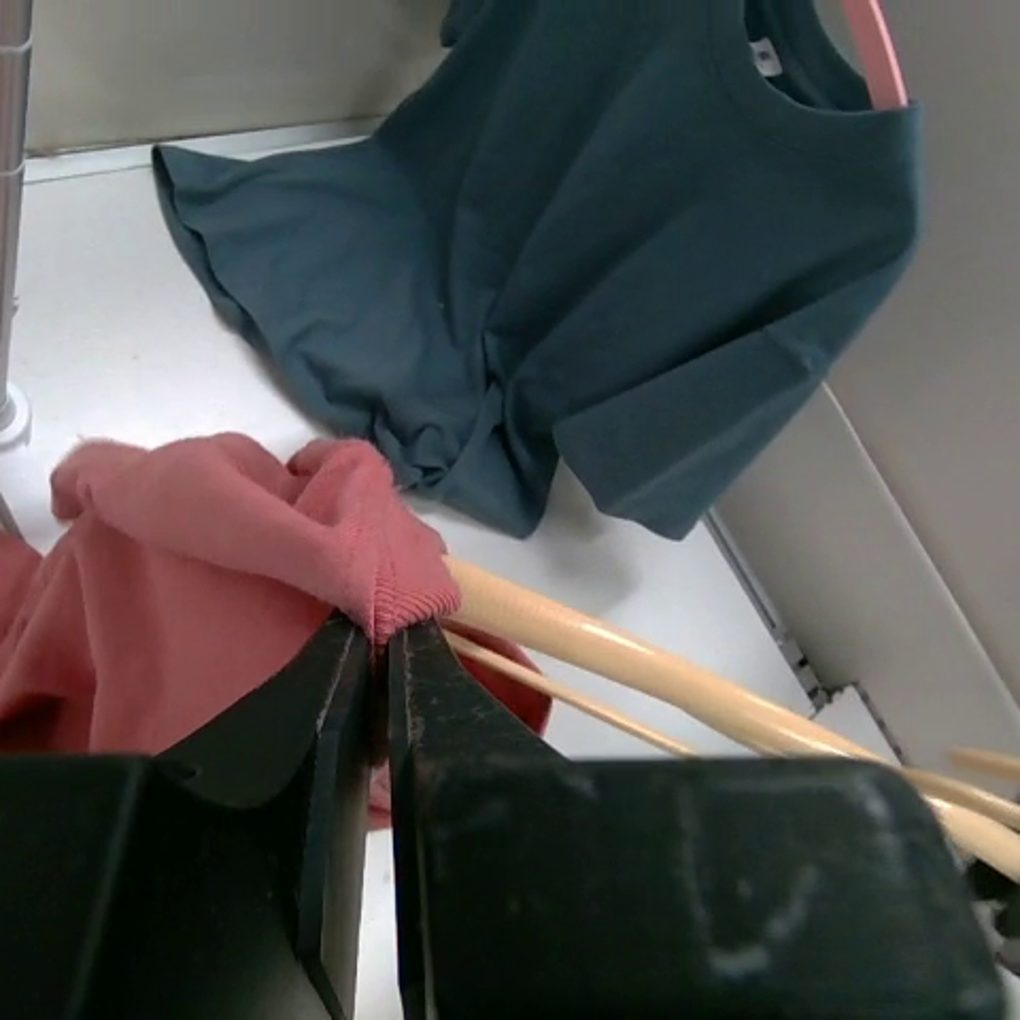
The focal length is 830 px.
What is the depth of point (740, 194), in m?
0.546
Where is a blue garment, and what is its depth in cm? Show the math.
Position in the image: (608, 245)
Edge pixels: (194, 268), (902, 268)
Apparent span = 902 - 194 = 708 px
True span: about 50.5 cm
Distance = focal length * true span / apparent span = 830 * 50.5 / 708 = 59.2 cm
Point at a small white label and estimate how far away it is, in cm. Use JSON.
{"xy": [763, 54], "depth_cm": 52.1}
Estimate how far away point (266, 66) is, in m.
0.722
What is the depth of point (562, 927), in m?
0.029
